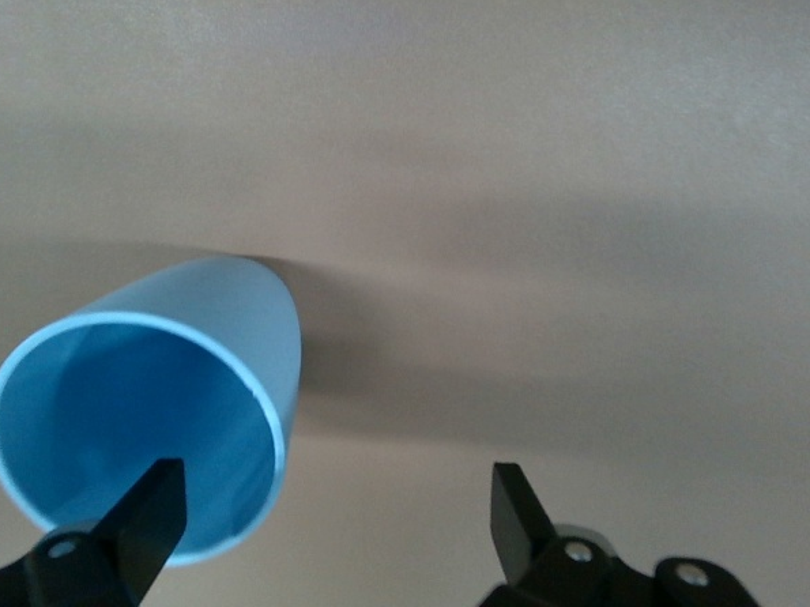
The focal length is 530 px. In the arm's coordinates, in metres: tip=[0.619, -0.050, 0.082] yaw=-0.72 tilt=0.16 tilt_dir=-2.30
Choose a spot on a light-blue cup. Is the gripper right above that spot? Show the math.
Light-blue cup: at (112, 408)
Where the gripper would land: (352, 362)
Gap right in the image ~ -0.081 m
Gap up in the image ~ 0.011 m (measured in the arm's xy plane; from this camera angle, the point appears below the landing spot)
Image right, in the arm's axes = (cos(yaw), sin(yaw)) = (cos(-0.72), sin(-0.72)) = (0.752, -0.659)
Image up, in the arm's axes = (-sin(yaw), cos(yaw)) = (0.659, 0.752)
Move = gap right * image right + gap up * image up = -0.081 * (0.752, -0.659) + 0.011 * (0.659, 0.752) = (-0.054, 0.062) m
New position = tip + move = (0.619, -0.050) + (-0.054, 0.062) = (0.565, 0.012) m
Distance to move = sqrt((-0.054)**2 + 0.062**2) = 0.082 m
Lined up (within 0.02 m)? 0.082 >= 0.02, so no
